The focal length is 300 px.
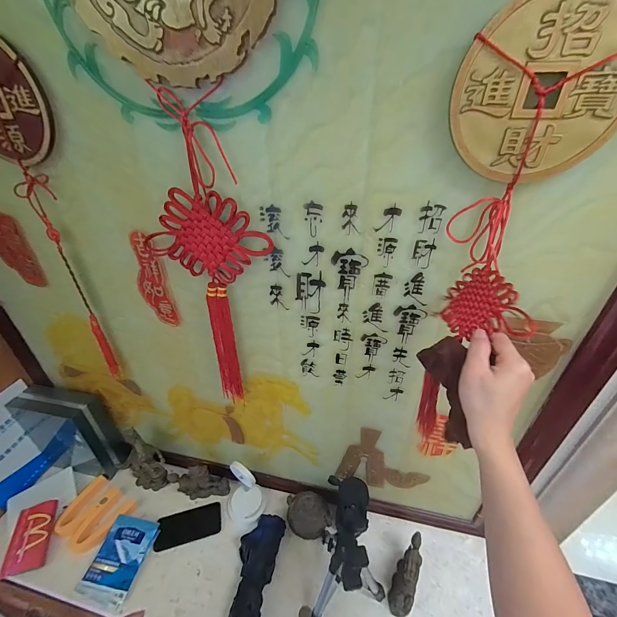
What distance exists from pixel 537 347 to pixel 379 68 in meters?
0.45

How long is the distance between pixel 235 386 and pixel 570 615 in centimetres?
56.2

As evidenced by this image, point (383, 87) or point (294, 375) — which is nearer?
point (383, 87)

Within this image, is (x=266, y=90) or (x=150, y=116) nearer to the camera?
(x=266, y=90)

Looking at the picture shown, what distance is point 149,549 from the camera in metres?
0.72

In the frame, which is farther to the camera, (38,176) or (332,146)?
(38,176)

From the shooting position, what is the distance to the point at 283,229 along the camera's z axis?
0.45 metres

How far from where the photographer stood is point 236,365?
0.63m

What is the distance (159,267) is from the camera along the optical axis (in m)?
0.55

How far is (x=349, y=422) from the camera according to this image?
665 millimetres

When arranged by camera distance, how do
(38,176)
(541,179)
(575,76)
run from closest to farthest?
(575,76) < (541,179) < (38,176)

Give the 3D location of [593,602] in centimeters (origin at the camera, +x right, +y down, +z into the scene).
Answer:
(134.4, 139.0, 140.5)

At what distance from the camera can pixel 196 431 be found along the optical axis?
823 millimetres

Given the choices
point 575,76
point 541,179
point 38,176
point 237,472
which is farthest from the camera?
point 237,472

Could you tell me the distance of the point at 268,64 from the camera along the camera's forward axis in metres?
0.35

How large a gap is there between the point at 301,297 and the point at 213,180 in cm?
22.3

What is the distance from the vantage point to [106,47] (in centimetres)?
35.9

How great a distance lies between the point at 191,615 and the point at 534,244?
94.5cm

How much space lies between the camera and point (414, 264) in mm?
439

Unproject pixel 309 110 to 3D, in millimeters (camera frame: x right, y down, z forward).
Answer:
(1, -245, 367)

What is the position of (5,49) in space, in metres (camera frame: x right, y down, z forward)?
(-0.385, -0.330, 0.378)

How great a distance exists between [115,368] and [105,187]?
41.9 centimetres

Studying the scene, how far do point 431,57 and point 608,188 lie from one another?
25.2 cm
